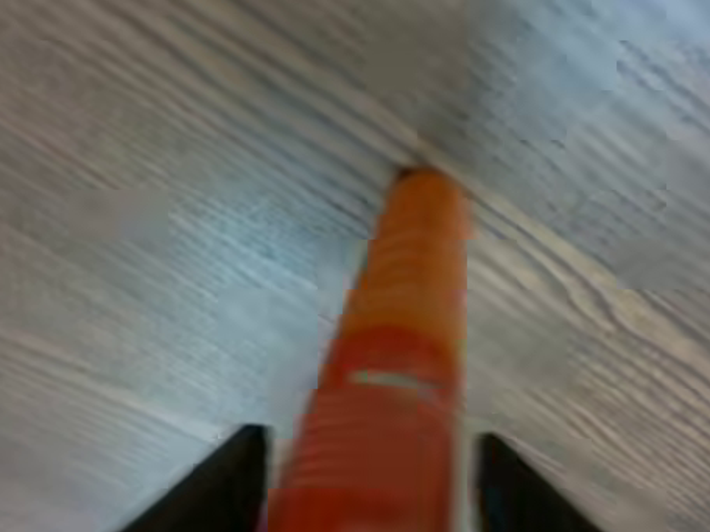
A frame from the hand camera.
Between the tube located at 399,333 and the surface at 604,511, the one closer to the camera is the tube located at 399,333.
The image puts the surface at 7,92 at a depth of 15.5 centimetres.
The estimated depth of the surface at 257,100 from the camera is 14.7 centimetres.
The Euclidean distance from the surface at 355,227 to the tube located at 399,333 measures 7.8 centimetres.
